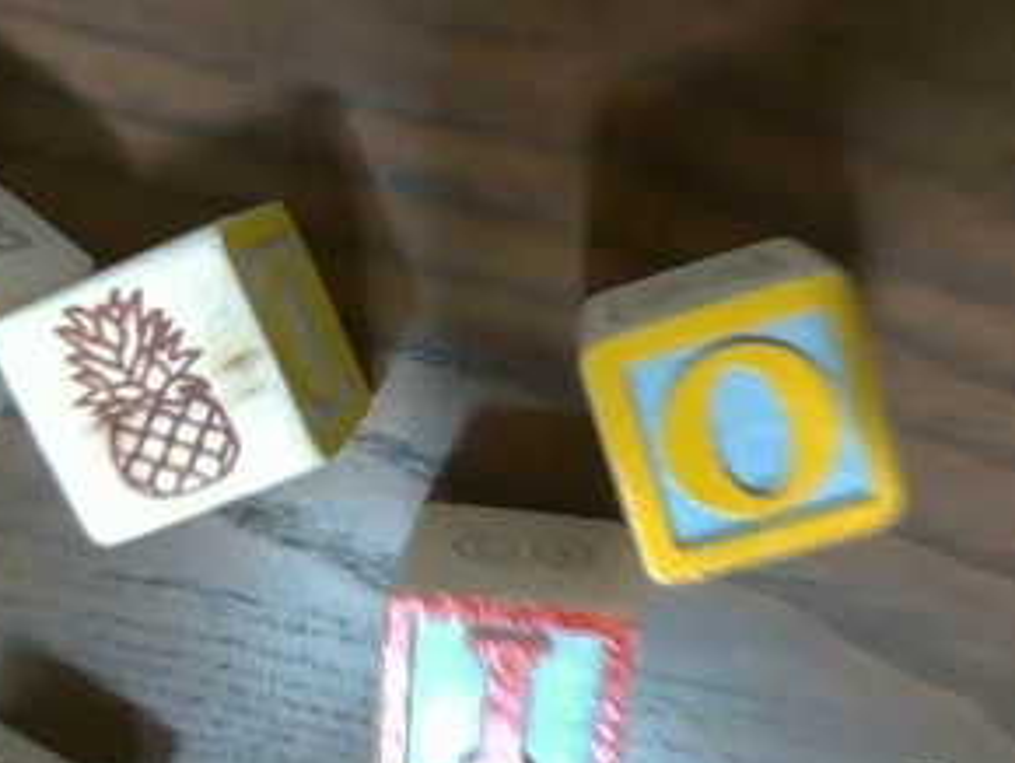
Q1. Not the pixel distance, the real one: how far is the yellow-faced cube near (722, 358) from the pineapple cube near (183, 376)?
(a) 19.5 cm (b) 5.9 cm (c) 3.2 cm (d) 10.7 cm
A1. (b) 5.9 cm

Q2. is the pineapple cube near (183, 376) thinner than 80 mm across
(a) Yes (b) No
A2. (a) Yes

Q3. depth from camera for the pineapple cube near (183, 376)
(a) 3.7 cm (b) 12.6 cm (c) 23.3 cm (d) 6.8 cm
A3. (b) 12.6 cm

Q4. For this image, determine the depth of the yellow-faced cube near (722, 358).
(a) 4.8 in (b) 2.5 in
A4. (a) 4.8 in

